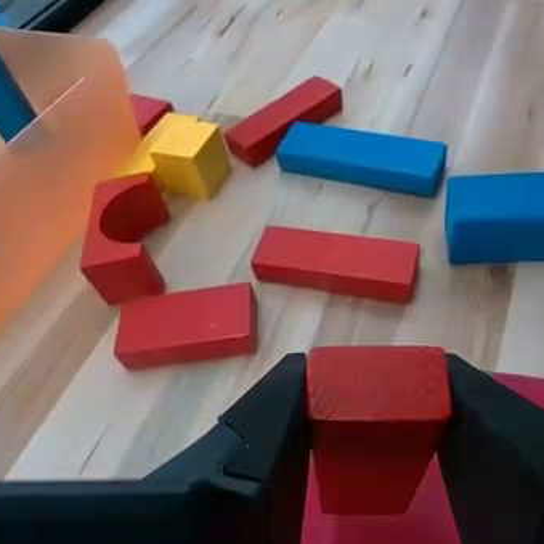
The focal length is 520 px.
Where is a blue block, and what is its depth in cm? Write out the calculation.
Location: (371, 159)
Opposite edges: (279, 145), (444, 171)
Size in the image = √((444 − 279)² + (171 − 145)²) = 167 px
Physical size ≈ 9.3 cm
Distance from the camera = focal length × physical size / size in the image = 520 × 9.3 / 167 = 29.0 cm
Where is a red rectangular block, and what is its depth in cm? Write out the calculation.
Location: (190, 326)
Opposite edges: (115, 336), (255, 317)
Size in the image = √((255 − 115)² + (336 − 317)²) = 141 px
Physical size ≈ 6.2 cm
Distance from the camera = focal length × physical size / size in the image = 520 × 6.2 / 141 = 22.9 cm
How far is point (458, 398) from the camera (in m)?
0.085
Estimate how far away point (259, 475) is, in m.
0.061
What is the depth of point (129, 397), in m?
0.224
